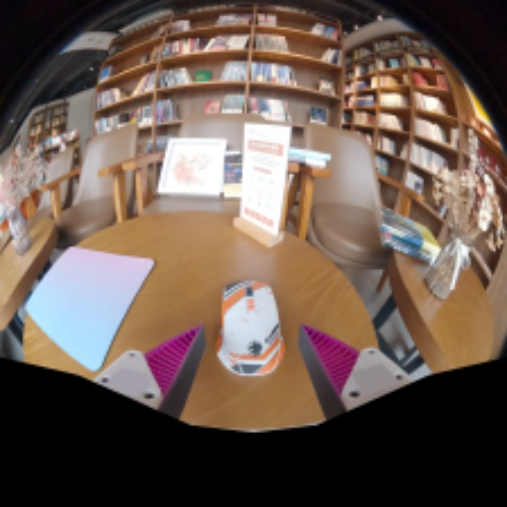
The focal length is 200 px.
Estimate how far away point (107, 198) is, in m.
0.815
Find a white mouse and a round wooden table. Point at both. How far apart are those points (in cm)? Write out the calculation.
White mouse: at (250, 327), depth: about 18.2 cm
Round wooden table: at (204, 250), depth: about 33.8 cm
Difference across the image: about 11.2 cm
Depth difference = 33.8 - 18.2 = 15.6 cm
Straight-line distance = sqrt(difference across the image^2 + depth difference^2) = sqrt(11.2^2 + 15.6^2) = 19.2 cm
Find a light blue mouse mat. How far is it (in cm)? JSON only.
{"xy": [89, 302], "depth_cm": 20.6}
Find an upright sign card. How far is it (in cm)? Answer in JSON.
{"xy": [265, 182], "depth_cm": 32.7}
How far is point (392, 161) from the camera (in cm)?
206.0
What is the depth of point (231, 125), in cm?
82.0
